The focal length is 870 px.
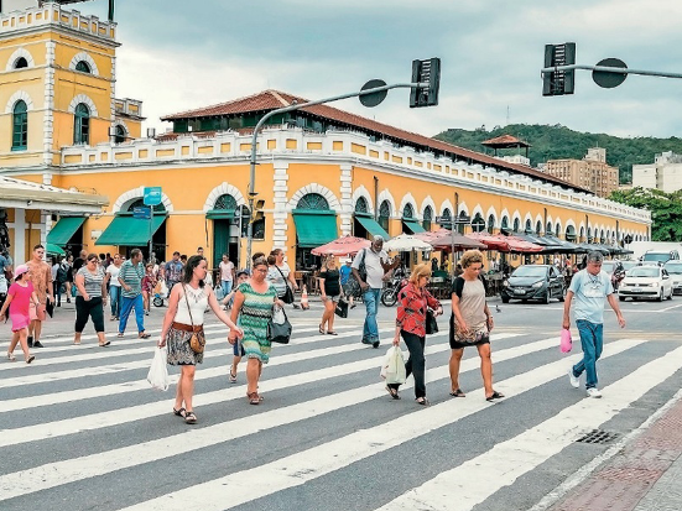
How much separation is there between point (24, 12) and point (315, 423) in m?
39.6

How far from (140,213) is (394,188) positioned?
16718 mm

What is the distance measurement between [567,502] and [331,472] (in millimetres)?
1814

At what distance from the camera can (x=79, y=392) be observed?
1022cm

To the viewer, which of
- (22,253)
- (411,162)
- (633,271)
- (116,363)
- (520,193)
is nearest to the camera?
(116,363)

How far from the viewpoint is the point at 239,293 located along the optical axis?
9.73m

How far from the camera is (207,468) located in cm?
685

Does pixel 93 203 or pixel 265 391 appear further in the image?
pixel 93 203

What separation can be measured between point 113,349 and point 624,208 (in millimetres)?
71669

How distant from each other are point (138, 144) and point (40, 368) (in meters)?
29.9

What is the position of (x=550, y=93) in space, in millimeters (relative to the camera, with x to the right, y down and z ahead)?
(4482, -3475, 18520)

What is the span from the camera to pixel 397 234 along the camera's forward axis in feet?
135

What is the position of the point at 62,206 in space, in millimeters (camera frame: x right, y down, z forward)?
(-8115, -1444, 25224)

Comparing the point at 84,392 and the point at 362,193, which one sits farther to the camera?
the point at 362,193

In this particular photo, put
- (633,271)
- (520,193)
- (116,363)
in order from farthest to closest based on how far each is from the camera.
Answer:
(520,193), (633,271), (116,363)

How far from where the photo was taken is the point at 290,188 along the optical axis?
122 feet

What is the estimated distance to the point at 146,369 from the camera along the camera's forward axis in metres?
12.4

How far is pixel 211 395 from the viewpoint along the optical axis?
10260 millimetres

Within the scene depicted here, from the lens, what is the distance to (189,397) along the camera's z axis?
28.3 ft

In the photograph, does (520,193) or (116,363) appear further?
(520,193)

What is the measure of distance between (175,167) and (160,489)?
34615mm

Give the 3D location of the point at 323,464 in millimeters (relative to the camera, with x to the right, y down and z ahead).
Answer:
(-140, 1692, 7052)

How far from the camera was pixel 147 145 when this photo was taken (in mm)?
40819
